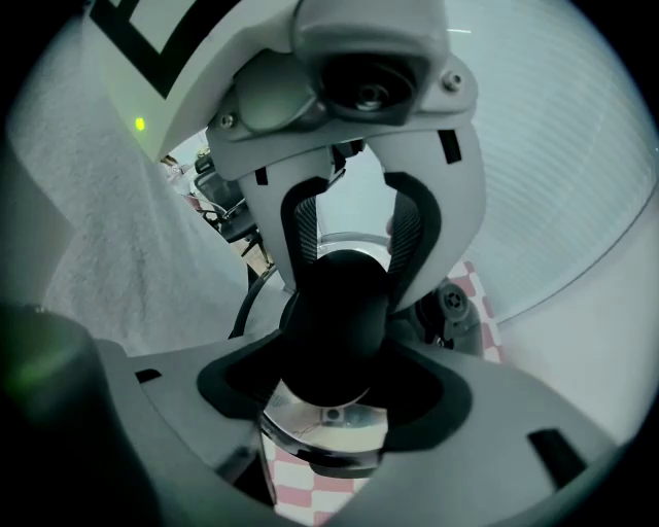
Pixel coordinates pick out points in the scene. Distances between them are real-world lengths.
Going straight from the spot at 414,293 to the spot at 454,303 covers 43 millimetres.
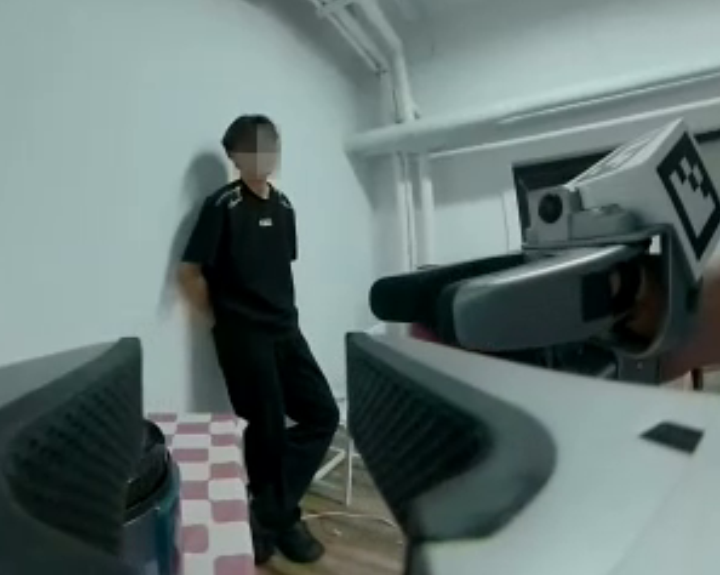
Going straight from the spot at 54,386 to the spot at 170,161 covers 1348 millimetres.
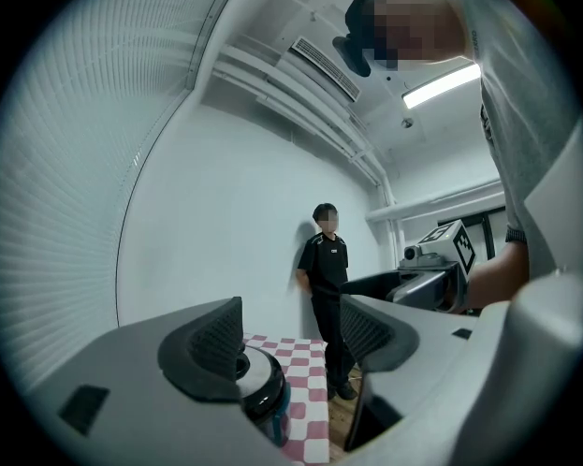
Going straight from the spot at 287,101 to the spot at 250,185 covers 914 millimetres.
